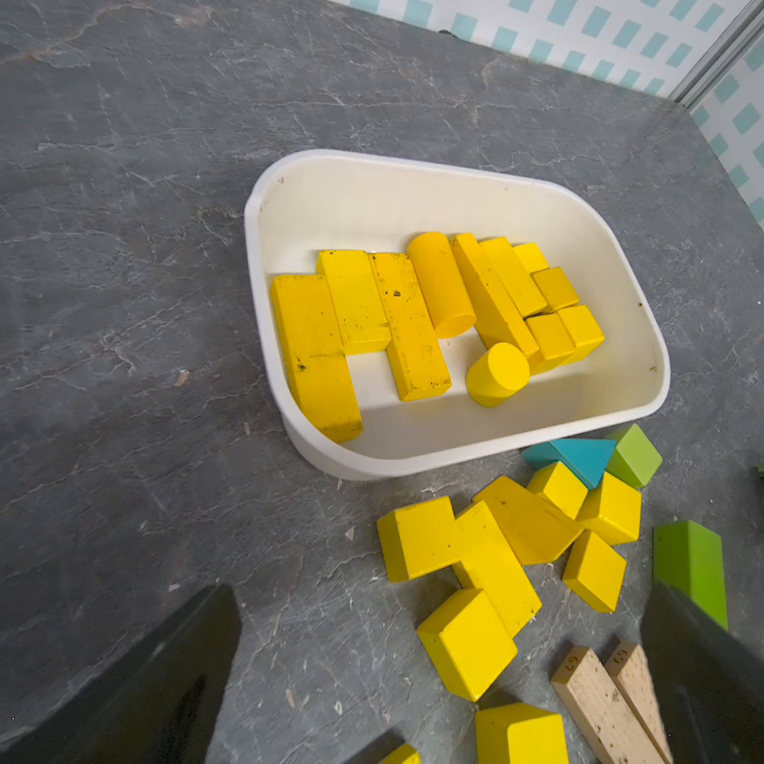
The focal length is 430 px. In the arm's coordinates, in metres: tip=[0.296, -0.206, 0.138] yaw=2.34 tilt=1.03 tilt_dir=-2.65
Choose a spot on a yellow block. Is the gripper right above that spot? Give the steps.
Yellow block: at (416, 359)
Where the gripper would land: (323, 617)
Gap right in the image ≈ 0.034 m
Gap up in the image ≈ 0.124 m
Image right, in the arm's axes = (cos(yaw), sin(yaw)) = (cos(2.34), sin(2.34)) = (-0.696, 0.718)
Image up, in the arm's axes = (-sin(yaw), cos(yaw)) = (-0.718, -0.696)
Move = gap right * image right + gap up * image up = 0.034 * (-0.696, 0.718) + 0.124 * (-0.718, -0.696) = (-0.113, -0.062) m
New position = tip + move = (0.296, -0.206) + (-0.113, -0.062) = (0.183, -0.268) m
Length of the move = sqrt((-0.113)^2 + (-0.062)^2) = 0.129 m
Lined up (within 0.02 m)? 0.129 >= 0.02, so no
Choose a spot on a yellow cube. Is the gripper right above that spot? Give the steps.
Yellow cube: at (420, 534)
Where the gripper would land: (323, 617)
Gap right in the image ≈ 0.035 m
Gap up in the image ≈ 0.032 m
Image right, in the arm's axes = (cos(yaw), sin(yaw)) = (cos(2.34), sin(2.34)) = (-0.696, 0.718)
Image up, in the arm's axes = (-sin(yaw), cos(yaw)) = (-0.718, -0.696)
Move = gap right * image right + gap up * image up = 0.035 * (-0.696, 0.718) + 0.032 * (-0.718, -0.696) = (-0.047, 0.003) m
New position = tip + move = (0.296, -0.206) + (-0.047, 0.003) = (0.249, -0.203) m
Length of the move = sqrt((-0.047)^2 + 0.003^2) = 0.047 m
Lined up (within 0.02 m)? 0.047 >= 0.02, so no
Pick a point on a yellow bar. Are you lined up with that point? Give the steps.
Yellow bar: at (314, 359)
Where the gripper would land: (323, 617)
Gap right in the image ≈ -0.023 m
Gap up in the image ≈ 0.111 m
Image right, in the arm's axes = (cos(yaw), sin(yaw)) = (cos(2.34), sin(2.34)) = (-0.696, 0.718)
Image up, in the arm's axes = (-sin(yaw), cos(yaw)) = (-0.718, -0.696)
Move = gap right * image right + gap up * image up = -0.023 * (-0.696, 0.718) + 0.111 * (-0.718, -0.696) = (-0.064, -0.094) m
New position = tip + move = (0.296, -0.206) + (-0.064, -0.094) = (0.232, -0.300) m
Length of the move = sqrt((-0.064)^2 + (-0.094)^2) = 0.114 m
Lined up (within 0.02 m)? 0.114 >= 0.02, so no
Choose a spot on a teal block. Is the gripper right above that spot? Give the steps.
Teal block: at (586, 454)
Where the gripper would land: (323, 617)
Gap right in the image ≈ 0.144 m
Gap up in the image ≈ 0.082 m
Image right, in the arm's axes = (cos(yaw), sin(yaw)) = (cos(2.34), sin(2.34)) = (-0.696, 0.718)
Image up, in the arm's axes = (-sin(yaw), cos(yaw)) = (-0.718, -0.696)
Move = gap right * image right + gap up * image up = 0.144 * (-0.696, 0.718) + 0.082 * (-0.718, -0.696) = (-0.159, 0.046) m
New position = tip + move = (0.296, -0.206) + (-0.159, 0.046) = (0.137, -0.160) m
Length of the move = sqrt((-0.159)^2 + 0.046^2) = 0.166 m
Lined up (within 0.02 m)? 0.166 >= 0.02, so no
